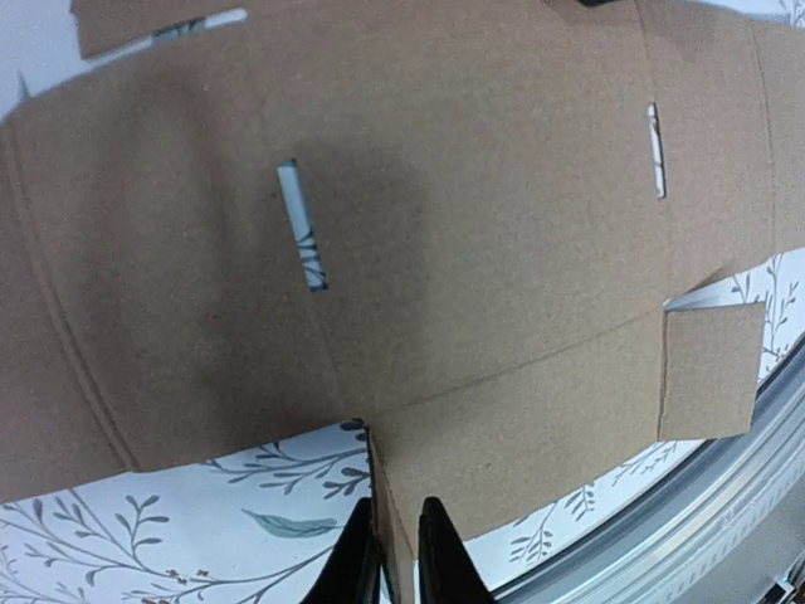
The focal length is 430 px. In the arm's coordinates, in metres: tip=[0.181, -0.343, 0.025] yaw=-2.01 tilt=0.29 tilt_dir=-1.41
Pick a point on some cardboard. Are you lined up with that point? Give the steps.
Cardboard: pixel (505, 254)
Going straight down, the gripper lands at: (381, 463)
Error right in the image ≈ 0.033 m
Error up in the image ≈ 0.057 m
Image right, in the arm's axes = (cos(yaw), sin(yaw)) = (cos(-2.01), sin(-2.01)) = (-0.425, -0.905)
Image up, in the arm's axes = (-sin(yaw), cos(yaw)) = (0.905, -0.425)
Move = error right × image right + error up × image up = 0.033 × (-0.425, -0.905) + 0.057 × (0.905, -0.425) = (0.038, -0.054) m
New position = tip + move = (0.181, -0.343) + (0.038, -0.054) = (0.219, -0.397) m
Distance to move = √(0.038² + (-0.054)²) = 0.066 m
Lined up (within 0.02 m)? 0.066 ≥ 0.02, so no
